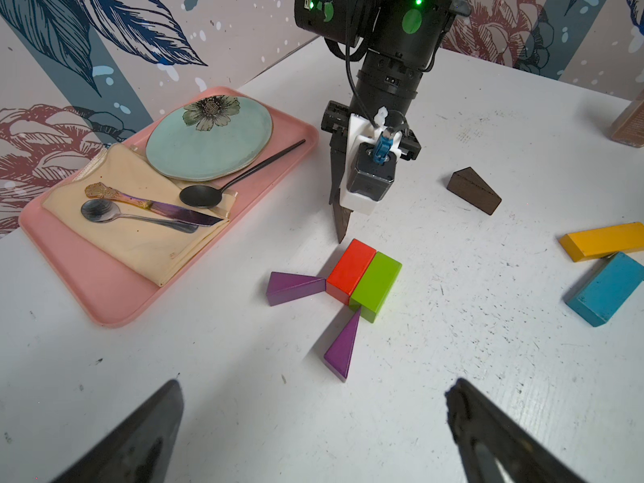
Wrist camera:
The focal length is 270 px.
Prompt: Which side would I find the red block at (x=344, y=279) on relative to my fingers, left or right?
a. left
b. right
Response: b.

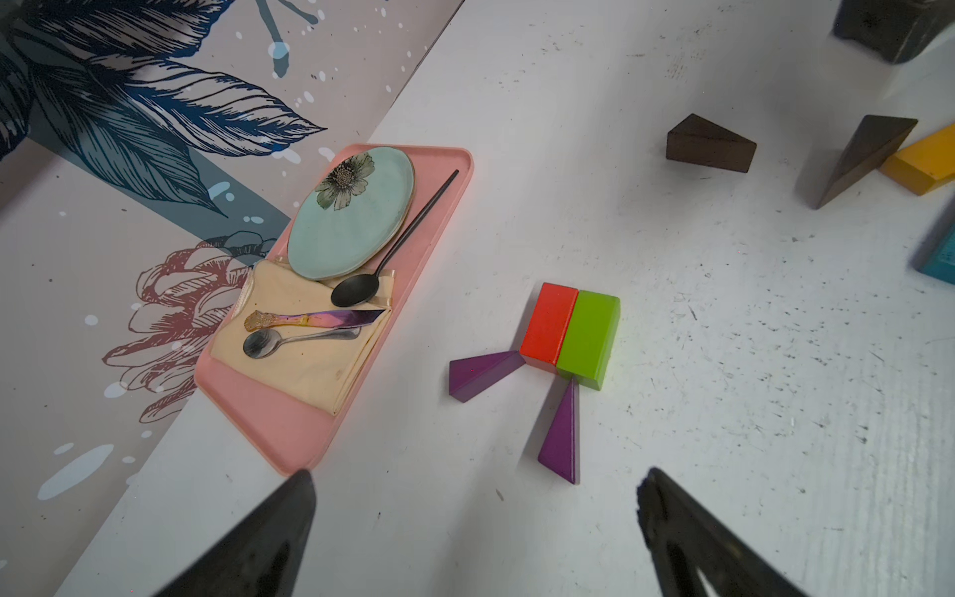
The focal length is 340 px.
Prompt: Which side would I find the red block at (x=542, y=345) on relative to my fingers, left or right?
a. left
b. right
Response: b.

